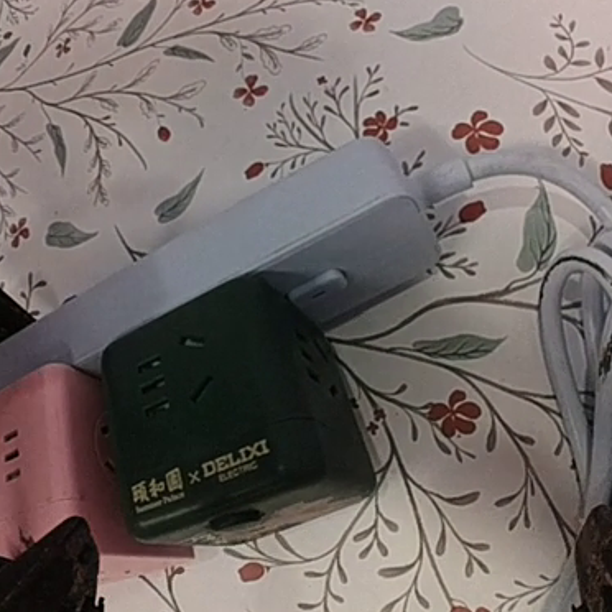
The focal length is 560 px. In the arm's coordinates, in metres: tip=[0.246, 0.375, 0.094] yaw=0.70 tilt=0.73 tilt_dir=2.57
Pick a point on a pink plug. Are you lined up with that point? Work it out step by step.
Pink plug: at (37, 468)
Going straight down, the gripper lands at: (402, 490)
Error right in the image ≈ -0.092 m
Error up in the image ≈ 0.008 m
Image right, in the arm's axes = (cos(yaw), sin(yaw)) = (cos(0.70), sin(0.70)) = (0.765, 0.644)
Image up, in the arm's axes = (-sin(yaw), cos(yaw)) = (-0.644, 0.765)
Move = error right * image right + error up * image up = -0.092 * (0.765, 0.644) + 0.008 * (-0.644, 0.765) = (-0.076, -0.053) m
Goal = tip + move = (0.246, 0.375) + (-0.076, -0.053) = (0.170, 0.322) m
Distance to move = sqrt((-0.076)^2 + (-0.053)^2) = 0.093 m
Lined up (within 0.02 m)? 0.093 >= 0.02, so no
